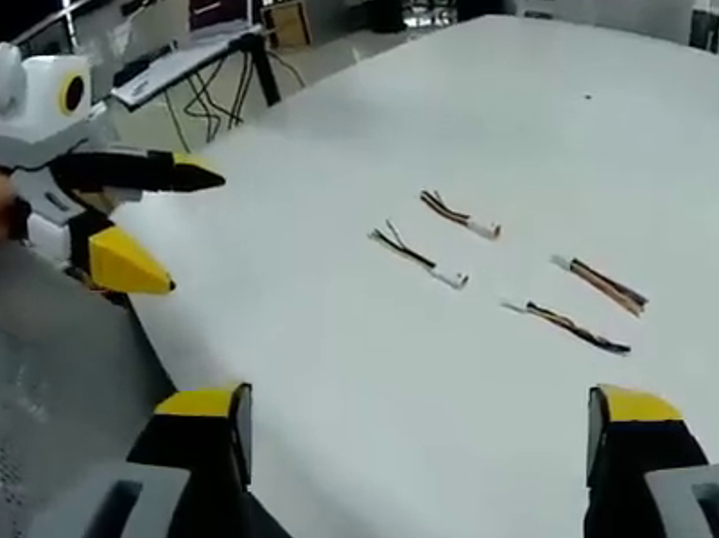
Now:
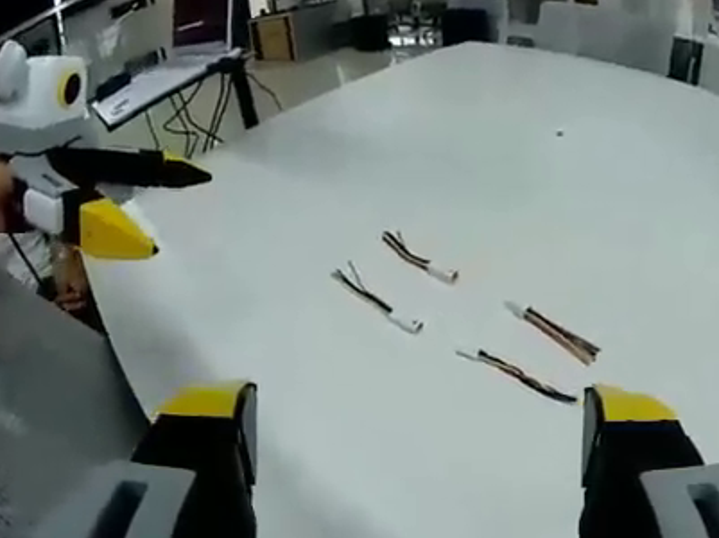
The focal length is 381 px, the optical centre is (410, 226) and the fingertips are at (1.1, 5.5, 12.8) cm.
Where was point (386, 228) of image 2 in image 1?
[424, 188]
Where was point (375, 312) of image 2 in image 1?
[417, 268]
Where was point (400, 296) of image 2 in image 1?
[442, 252]
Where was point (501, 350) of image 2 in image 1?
[549, 302]
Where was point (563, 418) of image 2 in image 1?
[617, 369]
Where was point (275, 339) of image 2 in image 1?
[311, 302]
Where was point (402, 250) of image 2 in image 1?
[441, 207]
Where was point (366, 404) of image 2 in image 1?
[411, 361]
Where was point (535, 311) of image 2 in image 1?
[581, 262]
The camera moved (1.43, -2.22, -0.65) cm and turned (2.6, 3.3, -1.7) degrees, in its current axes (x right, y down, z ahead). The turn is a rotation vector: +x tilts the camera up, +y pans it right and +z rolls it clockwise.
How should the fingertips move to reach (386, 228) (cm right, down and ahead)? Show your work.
In image 1: (424, 188)
Lens distortion: small
Without the rotation = (424, 188) rotated by (-2.6, -3.3, 1.7) degrees = (403, 206)
Disparity in y = 206 − 228 = -22 px
Pixels from centre = 206 − 226 = -20 px
Depth = (focal length × move down − pixels from centre × move ahead) ÷ disparity = (381 × (-2.22) − (-20) × (-0.65)) ÷ (-22) = (-845.82 − 13) ÷ (-22) = -858.82 ÷ (-22) = 39.0 cm
Right of the camera = (x − centre x) × depth ÷ focal length = (386 − 410) × 39.0 ÷ 381 = -2.5 cm
Down from the camera = (y − centre y) × depth ÷ focal length = (228 − 226) × 39.0 ÷ 381 = 0.2 cm
From the fingertips = (right, down, depth) − fingertips = (-2.5, 0.2, 39.0) − (1.1, 5.5, 12.8) = (-3.6, -5.3, 26.2) cm
Would closing now pinch that exact spot? no
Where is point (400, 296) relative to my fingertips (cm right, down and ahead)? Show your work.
In image 1: (442, 252)
Lens distortion: small
Without the rotation = (442, 252) rotated by (-2.6, -3.3, 1.7) degrees = (419, 270)
Disparity in y = 270 − 296 = -26 px
Pixels from centre = 270 − 226 = 44 px
Depth = (focal length × move down − pixels from centre × move ahead) ÷ disparity = (381 × (-2.22) − 44 × (-0.65)) ÷ (-26) = (-845.82 − (-28.6)) ÷ (-26) = -817.22 ÷ (-26) = 31.4 cm
Right of the camera = (x − centre x) × depth ÷ focal length = (400 − 410) × 31.4 ÷ 381 = -0.8 cm
Down from the camera = (y − centre y) × depth ÷ focal length = (296 − 226) × 31.4 ÷ 381 = 5.8 cm
From the fingertips = (right, down, depth) − fingertips = (-0.8, 5.8, 31.4) − (1.1, 5.5, 12.8) = (-1.9, 0.3, 18.6) cm
Would closing now pinch that exact spot? no
